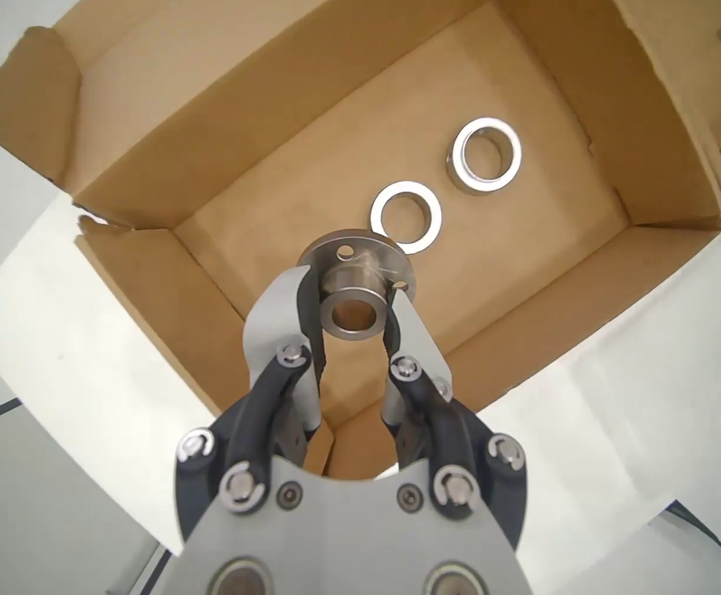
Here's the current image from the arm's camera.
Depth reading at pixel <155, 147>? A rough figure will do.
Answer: around 6 inches
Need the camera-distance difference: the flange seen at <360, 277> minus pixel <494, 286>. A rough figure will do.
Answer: around -4 inches
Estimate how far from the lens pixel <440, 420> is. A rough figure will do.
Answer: around 3 inches
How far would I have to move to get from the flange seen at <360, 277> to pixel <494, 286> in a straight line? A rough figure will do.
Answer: around 6 inches
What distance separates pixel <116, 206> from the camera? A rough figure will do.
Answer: around 6 inches
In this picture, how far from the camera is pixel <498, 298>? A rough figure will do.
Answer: around 9 inches
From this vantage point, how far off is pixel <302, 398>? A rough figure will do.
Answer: around 3 inches
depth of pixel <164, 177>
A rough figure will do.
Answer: around 6 inches
